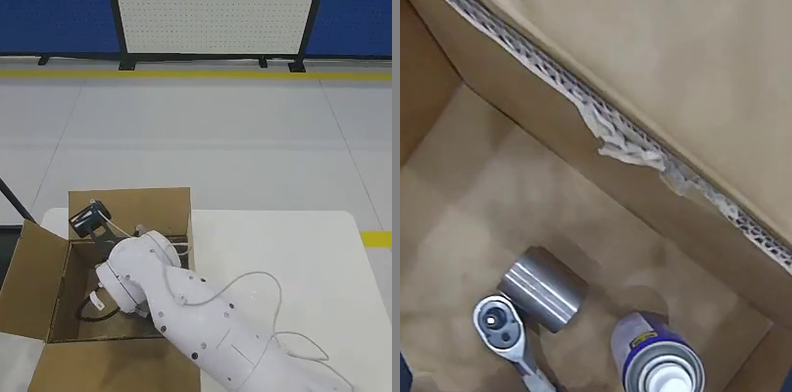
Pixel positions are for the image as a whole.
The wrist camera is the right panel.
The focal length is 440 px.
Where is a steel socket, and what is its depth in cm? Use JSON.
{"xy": [544, 290], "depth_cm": 28.2}
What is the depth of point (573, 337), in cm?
31.8
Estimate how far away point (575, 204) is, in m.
0.308
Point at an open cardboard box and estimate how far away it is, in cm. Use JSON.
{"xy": [778, 52], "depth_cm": 14.2}
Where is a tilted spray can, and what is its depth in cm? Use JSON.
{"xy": [661, 367], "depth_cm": 22.1}
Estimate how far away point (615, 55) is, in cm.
15.2
